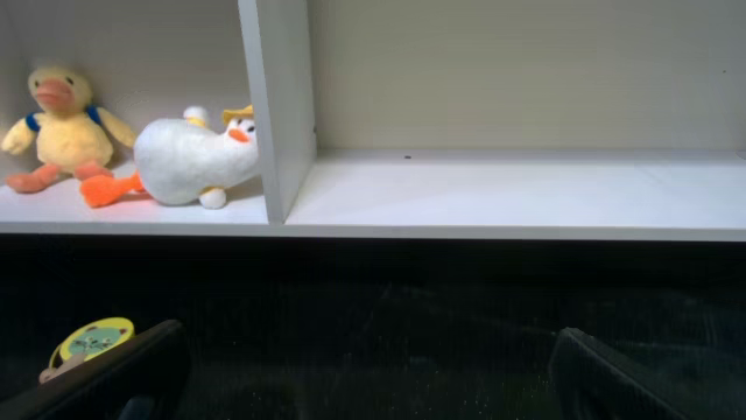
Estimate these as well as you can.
Is it wrong to say the yellow plush duckling isn't to the right of the white plush duck?
no
Turn the picture a full 360 degrees. Is the white plush duck now to the right or left of the yellow plush duckling?
right
